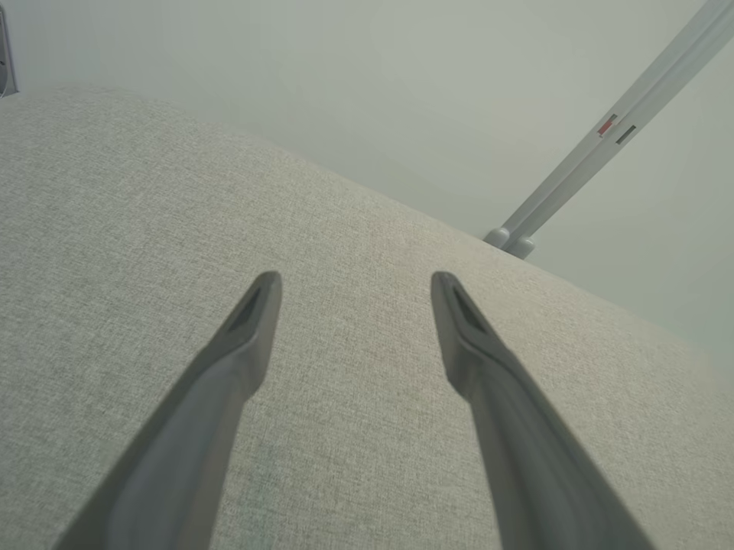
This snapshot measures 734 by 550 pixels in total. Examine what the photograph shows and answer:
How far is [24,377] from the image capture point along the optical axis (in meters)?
0.15

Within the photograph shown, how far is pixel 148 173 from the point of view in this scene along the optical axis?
26.5cm

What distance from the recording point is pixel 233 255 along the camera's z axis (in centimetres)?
24.5

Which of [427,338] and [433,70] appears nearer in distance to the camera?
[427,338]

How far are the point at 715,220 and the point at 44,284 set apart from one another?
0.99 metres

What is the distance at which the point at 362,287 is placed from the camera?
0.28m

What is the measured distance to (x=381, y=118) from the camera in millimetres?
619

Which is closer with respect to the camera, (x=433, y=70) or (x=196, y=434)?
(x=196, y=434)

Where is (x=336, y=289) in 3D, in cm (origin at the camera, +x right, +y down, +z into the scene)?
(-2.2, 1.0, 26.5)

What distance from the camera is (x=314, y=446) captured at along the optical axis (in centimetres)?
19.1

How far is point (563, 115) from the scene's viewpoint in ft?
1.97

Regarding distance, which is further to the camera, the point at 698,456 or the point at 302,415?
the point at 698,456

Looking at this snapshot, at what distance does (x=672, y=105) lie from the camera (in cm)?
58.3

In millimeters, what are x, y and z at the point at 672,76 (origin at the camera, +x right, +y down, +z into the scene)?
(451, -293, 547)

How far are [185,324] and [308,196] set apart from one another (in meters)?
0.17

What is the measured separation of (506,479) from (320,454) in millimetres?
146

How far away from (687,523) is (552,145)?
0.55 m

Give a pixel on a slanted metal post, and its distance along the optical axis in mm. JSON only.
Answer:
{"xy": [620, 130], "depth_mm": 610}

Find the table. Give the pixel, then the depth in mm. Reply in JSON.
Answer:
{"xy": [47, 229], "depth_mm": 203}
